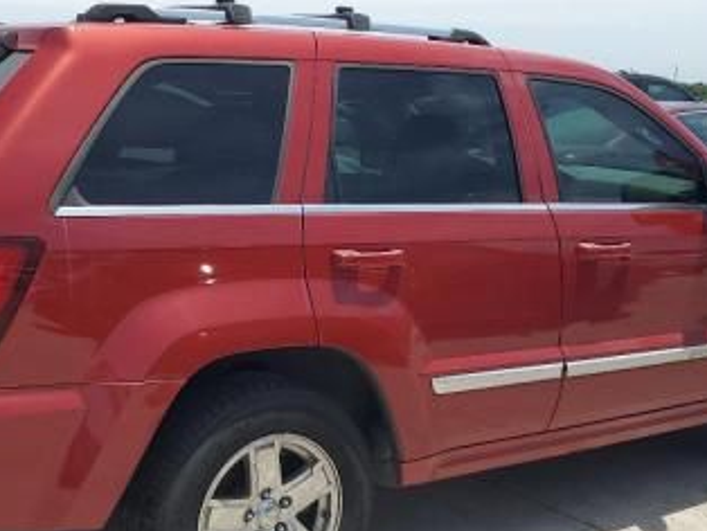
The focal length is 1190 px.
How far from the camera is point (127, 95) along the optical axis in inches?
129

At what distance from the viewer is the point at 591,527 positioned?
4.53m

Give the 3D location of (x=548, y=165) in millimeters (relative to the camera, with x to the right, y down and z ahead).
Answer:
(672, -346, 4160)

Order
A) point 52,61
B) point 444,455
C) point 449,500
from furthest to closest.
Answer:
point 449,500 → point 444,455 → point 52,61

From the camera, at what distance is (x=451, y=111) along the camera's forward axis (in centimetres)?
398

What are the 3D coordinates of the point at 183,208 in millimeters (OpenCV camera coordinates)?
(-471, -159, 3289)

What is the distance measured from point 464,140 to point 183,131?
1.06 metres

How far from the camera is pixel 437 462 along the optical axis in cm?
389

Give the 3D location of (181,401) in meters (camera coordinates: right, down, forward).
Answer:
(-0.49, 0.39, 3.37)

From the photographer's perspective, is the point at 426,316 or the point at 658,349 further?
the point at 658,349

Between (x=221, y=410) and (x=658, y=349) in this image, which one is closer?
(x=221, y=410)

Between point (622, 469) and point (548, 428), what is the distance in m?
1.23

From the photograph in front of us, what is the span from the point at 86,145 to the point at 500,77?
1574 millimetres

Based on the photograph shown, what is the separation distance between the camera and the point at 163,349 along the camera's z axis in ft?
10.4

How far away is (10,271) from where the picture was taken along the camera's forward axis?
3002mm

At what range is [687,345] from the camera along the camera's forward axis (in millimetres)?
4539

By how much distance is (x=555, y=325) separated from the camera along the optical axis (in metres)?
4.10

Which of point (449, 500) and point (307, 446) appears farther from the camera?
point (449, 500)

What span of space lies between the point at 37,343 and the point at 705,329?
2674 millimetres

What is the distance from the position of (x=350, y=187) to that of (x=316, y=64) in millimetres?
391

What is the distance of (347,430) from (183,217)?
853mm

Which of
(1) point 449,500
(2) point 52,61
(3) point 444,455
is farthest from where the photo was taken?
(1) point 449,500

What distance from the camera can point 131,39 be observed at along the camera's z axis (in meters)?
3.32
